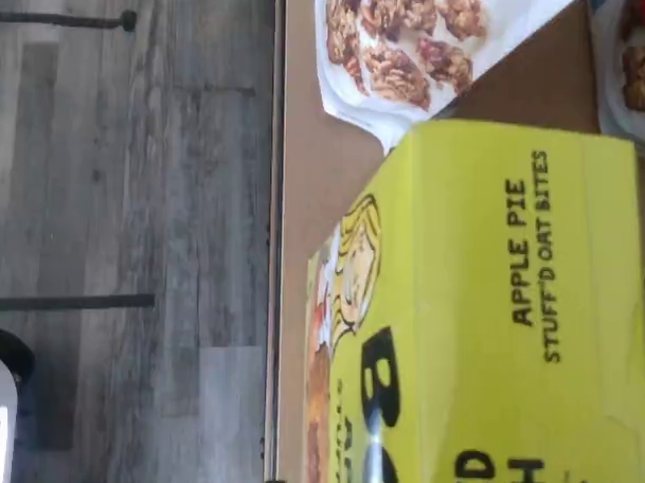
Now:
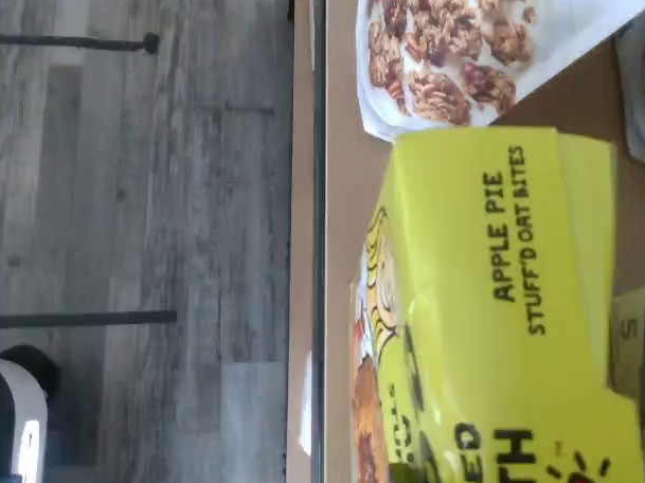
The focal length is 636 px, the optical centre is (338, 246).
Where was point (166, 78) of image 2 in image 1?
[144, 57]
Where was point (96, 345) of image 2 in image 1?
[72, 329]
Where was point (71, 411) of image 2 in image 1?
[46, 396]
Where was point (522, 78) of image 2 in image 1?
[479, 55]
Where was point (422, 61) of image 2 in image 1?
[377, 36]
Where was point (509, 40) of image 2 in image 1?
[464, 13]
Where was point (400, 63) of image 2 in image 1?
[357, 38]
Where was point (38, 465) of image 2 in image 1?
[7, 453]
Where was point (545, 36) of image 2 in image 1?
[500, 9]
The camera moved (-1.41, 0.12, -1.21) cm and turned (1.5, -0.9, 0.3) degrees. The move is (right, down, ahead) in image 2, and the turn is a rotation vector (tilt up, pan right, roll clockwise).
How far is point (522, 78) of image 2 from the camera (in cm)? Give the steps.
Match in image 1: (479, 55)
Lens distortion: small
Without the rotation = (479, 55) rotated by (-1.5, 0.9, -0.3) degrees = (487, 72)
Parallax in x = 487 - 522 = -35 px
Pixels from centre = 487 - 338 = 149 px
Depth = (focal length · move right - pixels from centre · move ahead) / parallax = (636 · (-1.41) - 149 · (-1.21)) / (-35) = (-896.76 - (-180.29)) / (-35) = -716.47 / (-35) = 20.5 cm
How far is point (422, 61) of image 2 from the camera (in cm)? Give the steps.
Match in image 1: (377, 36)
Lens distortion: small
Without the rotation = (377, 36) rotated by (-1.5, 0.9, -0.3) degrees = (386, 54)
Parallax in x = 386 - 422 = -36 px
Pixels from centre = 386 - 338 = 48 px
Depth = (focal length · move right - pixels from centre · move ahead) / parallax = (636 · (-1.41) - 48 · (-1.21)) / (-36) = (-896.76 - (-58.08)) / (-36) = -838.68 / (-36) = 23.3 cm
